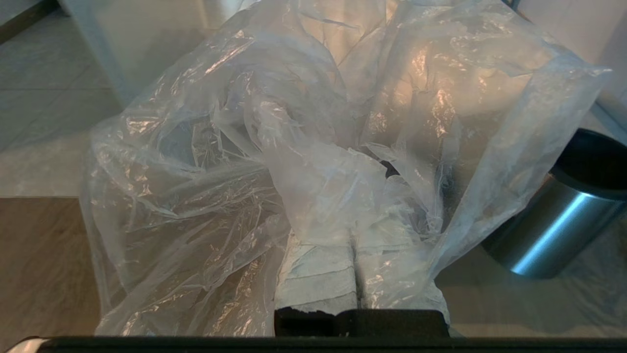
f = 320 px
Range to pixel (x=605, y=99)? [inches] Roughly is fine. Leave out the unit.
46
Compare pixel (x=473, y=285) with pixel (x=35, y=156): which one is closer to the camera?
pixel (x=473, y=285)
What distance separates pixel (x=65, y=201) from the camera? [inches] Roughly is fine. Leave out the unit.
37
What's the z-distance of pixel (x=92, y=113) from the camera? [inches] Roughly is fine. Leave out the unit.
49
How far back from the lens is pixel (x=611, y=159)? [inches] Roughly is fine. Leave out the unit.
26
Give me the depth of pixel (x=552, y=240). [inches] Roughly is fine. Leave out the unit.
26
how far away is pixel (x=65, y=201) from pixel (x=605, y=99)
[inches] Roughly is fine. Leave out the unit.
74
